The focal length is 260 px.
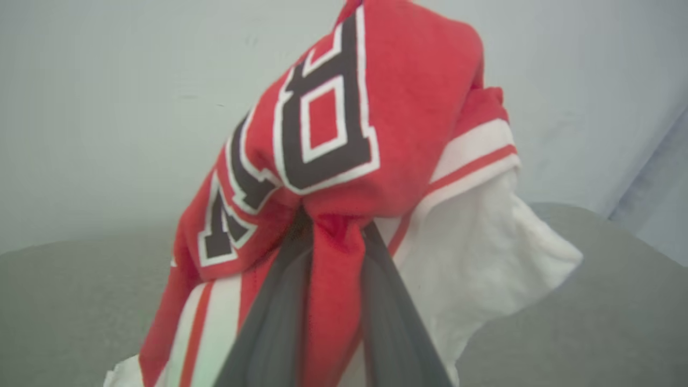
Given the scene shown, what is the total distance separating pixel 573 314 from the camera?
30.0 cm

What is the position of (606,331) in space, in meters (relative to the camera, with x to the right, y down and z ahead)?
(0.307, 0.172, 0.284)

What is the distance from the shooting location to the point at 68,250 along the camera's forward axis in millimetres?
320

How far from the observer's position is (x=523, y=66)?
1.771 feet

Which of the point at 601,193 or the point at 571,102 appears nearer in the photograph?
the point at 571,102

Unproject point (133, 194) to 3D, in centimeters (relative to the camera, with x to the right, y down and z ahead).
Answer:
(-39.8, 1.9, 49.0)

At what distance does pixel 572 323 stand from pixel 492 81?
0.45 m

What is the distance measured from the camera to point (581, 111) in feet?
2.08

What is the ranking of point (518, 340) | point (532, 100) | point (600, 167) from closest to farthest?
point (518, 340)
point (532, 100)
point (600, 167)

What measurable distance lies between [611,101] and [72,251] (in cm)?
112.8

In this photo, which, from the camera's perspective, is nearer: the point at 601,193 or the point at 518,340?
the point at 518,340

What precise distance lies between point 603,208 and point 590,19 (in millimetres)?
674

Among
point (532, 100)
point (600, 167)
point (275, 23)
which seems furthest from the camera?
point (600, 167)

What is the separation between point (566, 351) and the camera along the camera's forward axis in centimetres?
25.9

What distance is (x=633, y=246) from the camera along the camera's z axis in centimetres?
46.1

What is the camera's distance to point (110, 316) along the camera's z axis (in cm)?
24.5

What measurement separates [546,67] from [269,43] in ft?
1.90

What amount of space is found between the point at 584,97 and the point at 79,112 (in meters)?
1.04

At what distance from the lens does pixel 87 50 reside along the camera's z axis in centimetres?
36.9

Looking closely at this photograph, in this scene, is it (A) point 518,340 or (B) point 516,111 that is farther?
(B) point 516,111

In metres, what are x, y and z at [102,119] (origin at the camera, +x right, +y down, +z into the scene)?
(-0.394, -0.108, 0.417)

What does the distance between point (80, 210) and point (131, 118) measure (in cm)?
22.7

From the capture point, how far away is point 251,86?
0.45m
